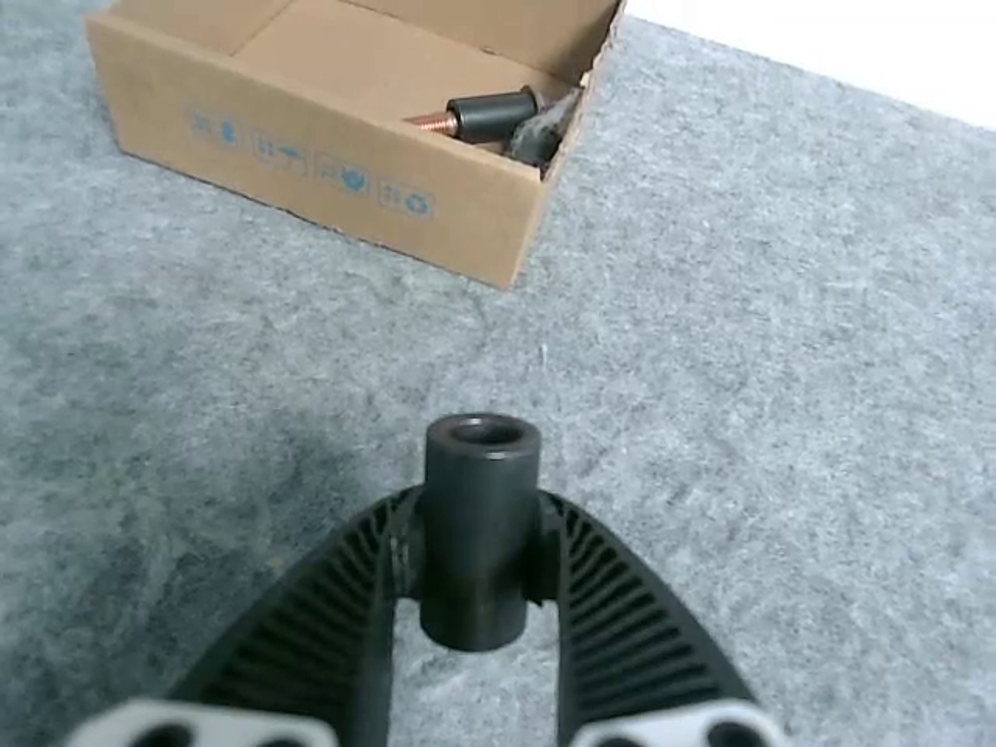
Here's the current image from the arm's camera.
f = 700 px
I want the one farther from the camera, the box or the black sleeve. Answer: The box.
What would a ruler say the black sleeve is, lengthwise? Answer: 4.0 cm.
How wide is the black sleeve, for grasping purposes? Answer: 1.8 cm.
